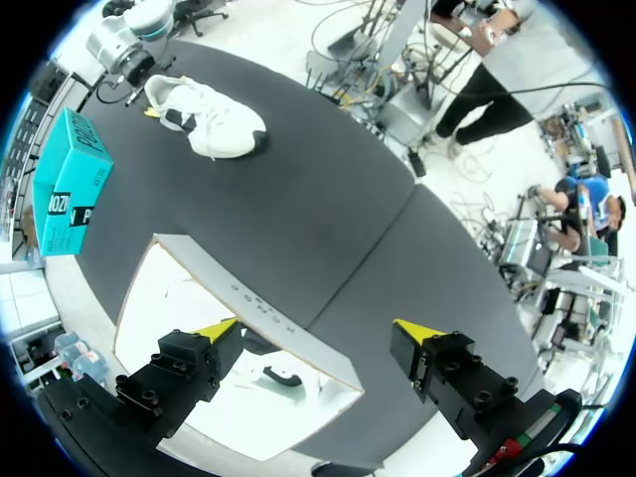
the surface at (188, 300) camera distance: 26.8 cm
the surface at (201, 248) depth: 31.7 cm
nearest to cam (the surface at (425, 130)|the surface at (397, 254)): The surface at (397, 254)
spatial distance the surface at (397, 254) to the surface at (233, 295): 27.9 cm
direct distance the surface at (201, 248)–the surface at (414, 169): 122.7 cm
farther from viewpoint the surface at (233, 295) vs the surface at (414, 169): The surface at (414, 169)
the surface at (439, 227) distance from lens: 36.6 cm
